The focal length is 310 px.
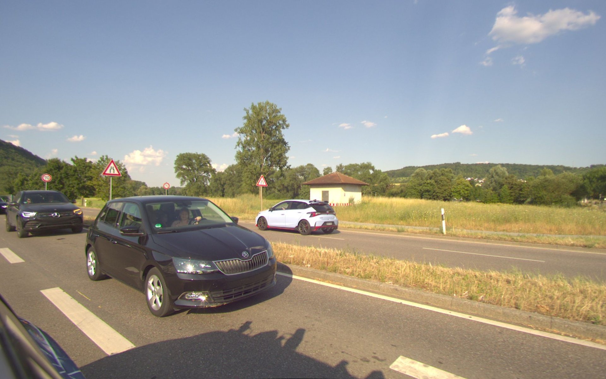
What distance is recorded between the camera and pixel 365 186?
40.8 metres

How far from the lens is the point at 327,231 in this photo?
11.9 metres

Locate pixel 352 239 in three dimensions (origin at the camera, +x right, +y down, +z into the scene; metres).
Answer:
(2.06, 1.88, 11.92)

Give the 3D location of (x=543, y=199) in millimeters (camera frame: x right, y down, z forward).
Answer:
(54042, 2267, 69472)

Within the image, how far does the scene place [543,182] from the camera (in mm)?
69856

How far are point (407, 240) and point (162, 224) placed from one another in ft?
29.9

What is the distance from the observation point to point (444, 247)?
32.4 feet

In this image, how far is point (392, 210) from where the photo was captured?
95.5ft

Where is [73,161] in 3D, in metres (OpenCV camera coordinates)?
(-49.00, -5.74, 68.53)

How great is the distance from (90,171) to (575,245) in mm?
78189

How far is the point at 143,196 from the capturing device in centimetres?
551

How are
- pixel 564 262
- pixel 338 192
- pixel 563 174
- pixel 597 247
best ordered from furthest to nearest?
pixel 563 174 > pixel 338 192 > pixel 597 247 > pixel 564 262

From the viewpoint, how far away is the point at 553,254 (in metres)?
8.99

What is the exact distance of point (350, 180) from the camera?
133ft

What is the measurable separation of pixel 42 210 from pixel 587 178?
9449 cm

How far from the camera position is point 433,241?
1188 cm

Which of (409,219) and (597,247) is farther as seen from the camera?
(409,219)

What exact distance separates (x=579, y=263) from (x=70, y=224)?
15974mm

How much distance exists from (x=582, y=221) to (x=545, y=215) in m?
1.87

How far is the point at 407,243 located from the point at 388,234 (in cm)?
307

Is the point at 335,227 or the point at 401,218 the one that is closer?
the point at 335,227

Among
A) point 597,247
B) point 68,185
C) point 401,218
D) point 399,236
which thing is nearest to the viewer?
point 597,247

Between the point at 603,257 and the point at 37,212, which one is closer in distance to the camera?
the point at 603,257
